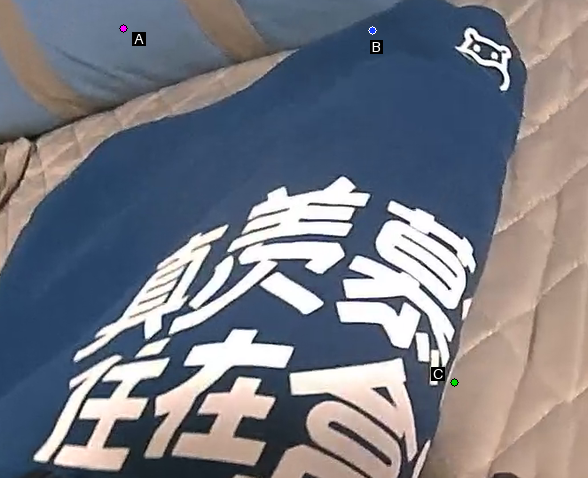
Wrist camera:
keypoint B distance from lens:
0.295 m
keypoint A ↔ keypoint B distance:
0.281 m
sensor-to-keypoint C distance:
0.214 m
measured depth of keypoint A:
0.504 m
